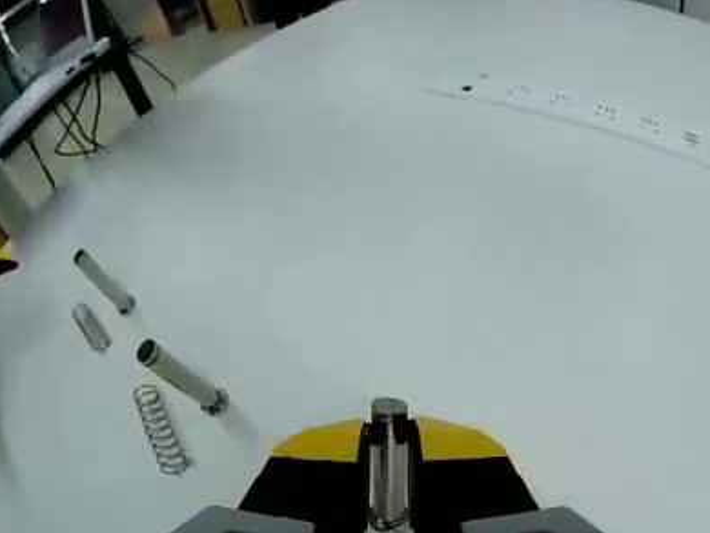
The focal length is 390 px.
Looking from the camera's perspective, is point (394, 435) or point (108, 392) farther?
point (108, 392)

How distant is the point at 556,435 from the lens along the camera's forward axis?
137 mm

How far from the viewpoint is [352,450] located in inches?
3.59

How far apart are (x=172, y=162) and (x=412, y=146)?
26.6 centimetres

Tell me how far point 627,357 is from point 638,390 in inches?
0.70

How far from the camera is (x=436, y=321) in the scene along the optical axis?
188 mm

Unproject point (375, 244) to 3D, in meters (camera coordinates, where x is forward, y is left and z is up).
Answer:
(0.232, -0.013, 0.013)

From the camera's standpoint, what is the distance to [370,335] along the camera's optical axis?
193 mm

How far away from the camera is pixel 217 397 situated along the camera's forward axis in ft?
0.599

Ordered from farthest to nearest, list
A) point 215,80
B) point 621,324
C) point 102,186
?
point 215,80
point 102,186
point 621,324

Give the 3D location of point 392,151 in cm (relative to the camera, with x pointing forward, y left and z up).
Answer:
(28.9, -2.8, 8.9)

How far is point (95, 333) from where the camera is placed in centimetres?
23.1

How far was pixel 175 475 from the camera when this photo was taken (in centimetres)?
16.3

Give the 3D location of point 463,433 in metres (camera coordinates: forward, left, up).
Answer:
(0.094, -0.028, -0.045)

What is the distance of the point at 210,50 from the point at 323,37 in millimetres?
4234

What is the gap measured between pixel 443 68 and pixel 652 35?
0.381 meters

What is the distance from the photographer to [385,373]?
0.582 ft

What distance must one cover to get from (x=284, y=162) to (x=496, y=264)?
19.9 centimetres

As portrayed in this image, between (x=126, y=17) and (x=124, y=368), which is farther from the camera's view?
(x=126, y=17)

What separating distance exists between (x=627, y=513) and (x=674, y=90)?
0.409 m

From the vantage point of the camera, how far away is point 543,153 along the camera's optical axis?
0.820ft

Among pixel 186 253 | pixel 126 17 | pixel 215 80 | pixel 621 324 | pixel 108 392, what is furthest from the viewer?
pixel 126 17

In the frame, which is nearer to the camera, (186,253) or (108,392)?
(108,392)
